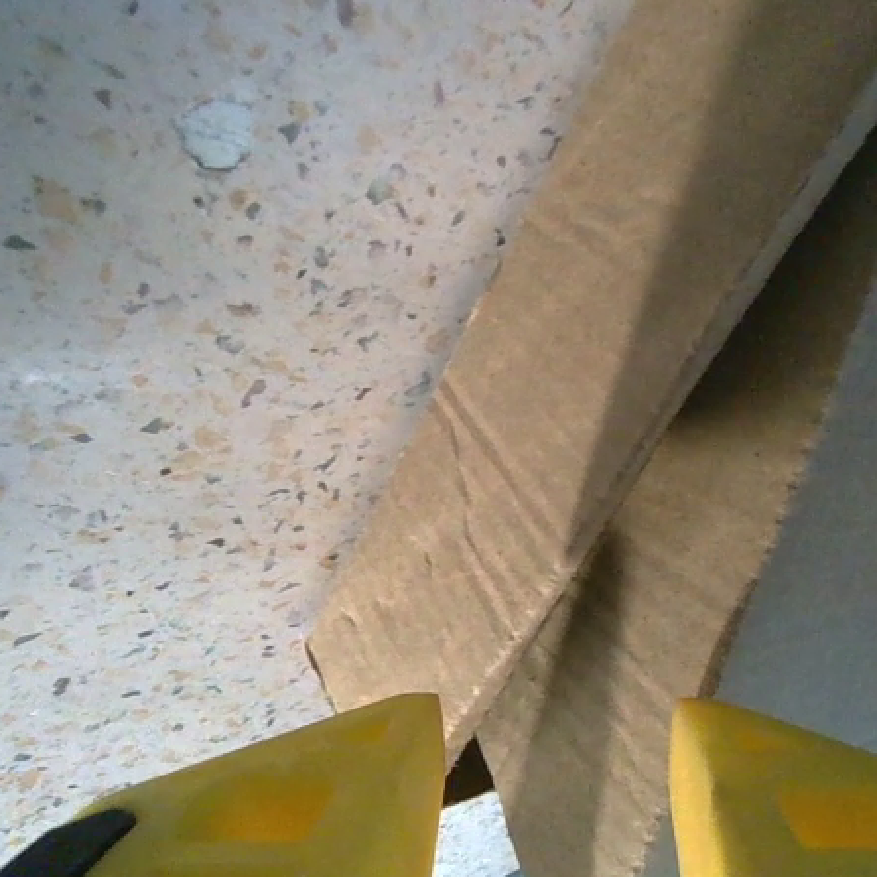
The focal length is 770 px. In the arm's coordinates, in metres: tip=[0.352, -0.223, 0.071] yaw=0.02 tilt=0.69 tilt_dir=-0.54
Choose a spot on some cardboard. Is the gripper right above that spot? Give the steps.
Cardboard: pixel (736, 93)
Going straight down, the gripper lands at: (350, 447)
Gap right in the picture ≈ 0.049 m
Gap up in the picture ≈ 0.054 m
Picture right, in the arm's axes = (cos(yaw), sin(yaw)) = (cos(0.02), sin(0.02)) = (1.000, 0.020)
Picture up, in the arm's axes = (-sin(yaw), cos(yaw)) = (-0.020, 1.000)
Move = gap right × picture right + gap up × picture up = 0.049 × (1.000, 0.020) + 0.054 × (-0.020, 1.000) = (0.048, 0.055) m
Goal = tip + move = (0.352, -0.223) + (0.048, 0.055) = (0.400, -0.168) m
Distance to move = √(0.048² + 0.055²) = 0.073 m
Lined up (within 0.02 m)? 0.073 ≥ 0.02, so no
